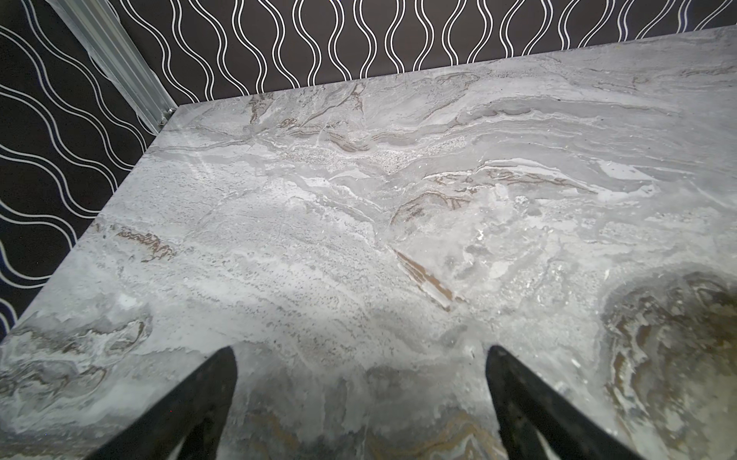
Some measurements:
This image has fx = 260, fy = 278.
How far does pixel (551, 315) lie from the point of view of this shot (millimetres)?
Close to 147 millimetres.
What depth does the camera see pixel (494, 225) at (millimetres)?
It's about 189 millimetres away.
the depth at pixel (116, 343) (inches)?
Depth: 6.5 inches.
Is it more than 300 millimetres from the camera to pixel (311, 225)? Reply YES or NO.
NO
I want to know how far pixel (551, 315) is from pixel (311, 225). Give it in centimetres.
Around 16.7 centimetres.
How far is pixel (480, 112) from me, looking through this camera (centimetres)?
I'd say 27.8 centimetres.
